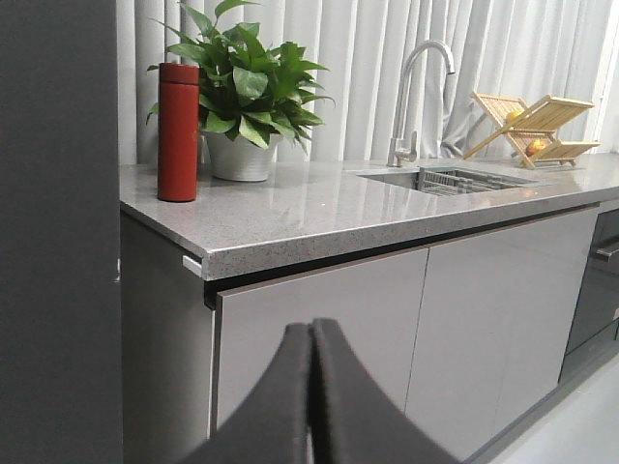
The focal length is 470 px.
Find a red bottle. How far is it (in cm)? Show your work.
Position in the image: (179, 130)
Endpoints: (178, 64), (178, 202)
Span in the image = 202 - 64 = 138 px
True span ≈ 22.9 cm
Distance = focal length · true span / span in the image = 470 · 22.9 / 138 = 78.0 cm
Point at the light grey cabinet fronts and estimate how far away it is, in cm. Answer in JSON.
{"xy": [372, 314], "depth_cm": 86.8}
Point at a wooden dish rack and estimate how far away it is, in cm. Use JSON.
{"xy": [532, 127], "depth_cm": 197.4}
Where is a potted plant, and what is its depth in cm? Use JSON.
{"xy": [243, 97], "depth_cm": 92.2}
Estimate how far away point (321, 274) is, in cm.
74.0
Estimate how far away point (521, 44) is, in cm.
219.4
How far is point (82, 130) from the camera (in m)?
0.464
